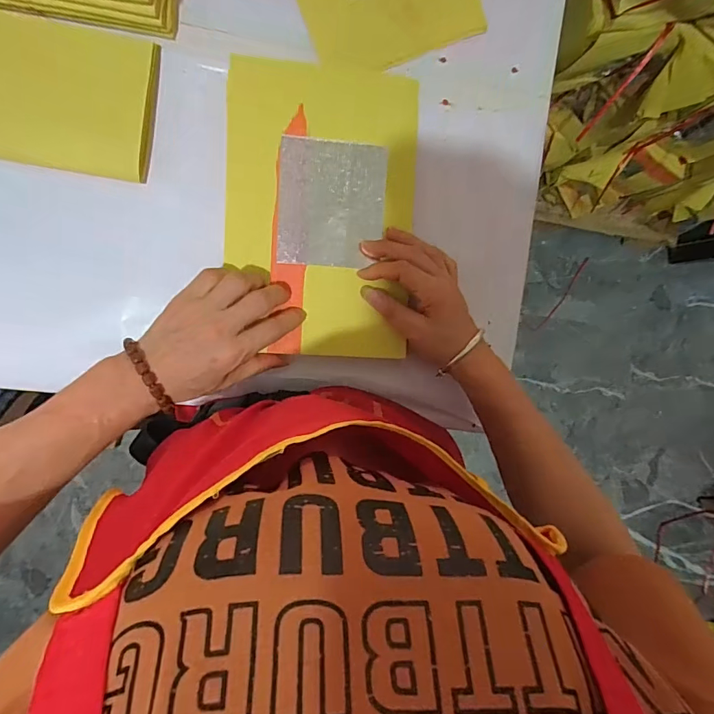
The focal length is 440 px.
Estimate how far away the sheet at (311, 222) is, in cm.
37.5
